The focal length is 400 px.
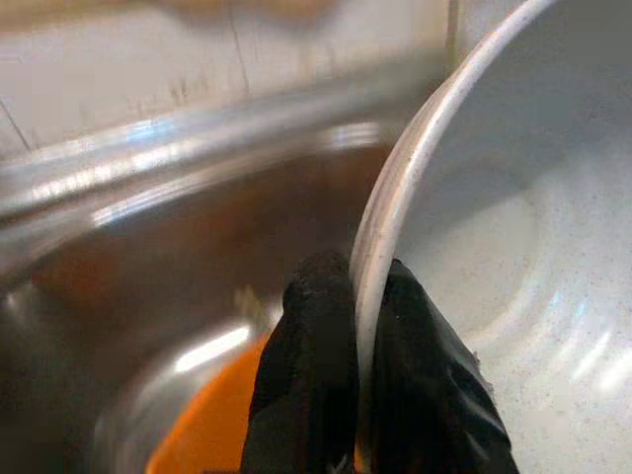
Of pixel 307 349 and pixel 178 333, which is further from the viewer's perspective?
pixel 178 333

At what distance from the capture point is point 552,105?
0.377 feet

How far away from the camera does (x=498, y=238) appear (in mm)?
135

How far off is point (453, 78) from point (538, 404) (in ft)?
0.419

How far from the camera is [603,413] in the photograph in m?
0.141

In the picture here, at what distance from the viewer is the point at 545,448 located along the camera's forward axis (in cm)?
13.6

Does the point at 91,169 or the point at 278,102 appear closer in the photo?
the point at 91,169

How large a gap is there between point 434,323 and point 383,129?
0.328 metres

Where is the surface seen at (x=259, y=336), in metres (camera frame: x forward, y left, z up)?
(0.355, 0.052, -0.086)

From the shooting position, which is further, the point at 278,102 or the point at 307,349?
the point at 278,102

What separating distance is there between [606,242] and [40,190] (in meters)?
0.367

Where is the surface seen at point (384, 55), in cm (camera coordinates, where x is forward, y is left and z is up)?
(41.4, -7.0, 19.2)

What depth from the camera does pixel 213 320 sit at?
14.03 inches

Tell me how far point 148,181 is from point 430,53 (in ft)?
1.049

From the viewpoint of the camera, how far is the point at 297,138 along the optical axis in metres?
0.367

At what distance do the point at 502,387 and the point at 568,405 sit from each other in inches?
0.99

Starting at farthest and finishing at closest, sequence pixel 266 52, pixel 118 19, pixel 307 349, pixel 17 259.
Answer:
pixel 266 52 > pixel 118 19 > pixel 17 259 > pixel 307 349

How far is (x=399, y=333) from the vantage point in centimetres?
6.5

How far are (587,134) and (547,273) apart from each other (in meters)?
0.049

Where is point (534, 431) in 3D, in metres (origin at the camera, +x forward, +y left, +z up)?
(0.138, -0.076, -0.067)

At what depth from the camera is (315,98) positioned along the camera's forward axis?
1.309ft

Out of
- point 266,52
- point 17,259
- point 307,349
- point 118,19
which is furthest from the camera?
point 266,52

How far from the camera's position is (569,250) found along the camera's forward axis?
0.469ft
